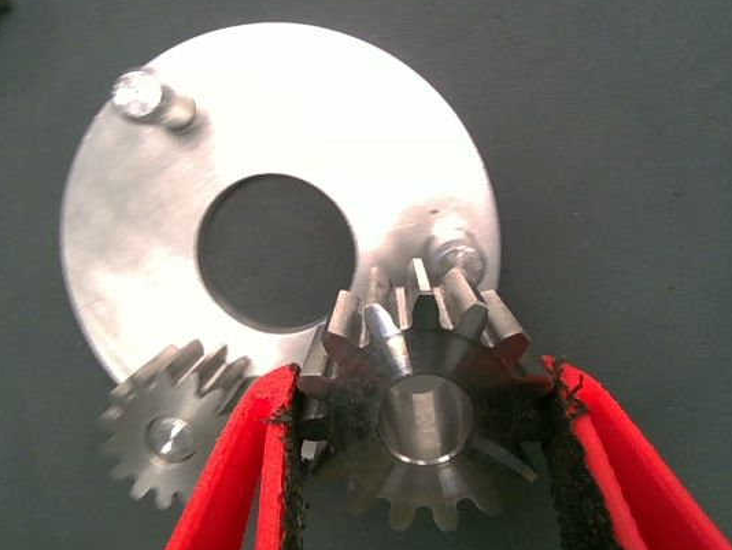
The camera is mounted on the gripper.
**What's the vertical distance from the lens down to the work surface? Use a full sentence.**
The lens's height over the work surface is 165 mm.

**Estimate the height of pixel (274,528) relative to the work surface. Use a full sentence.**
Relative to the work surface, the height of pixel (274,528) is 108 mm.

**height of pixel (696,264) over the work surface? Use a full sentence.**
Measured up from the work surface, pixel (696,264) is at 0 mm.

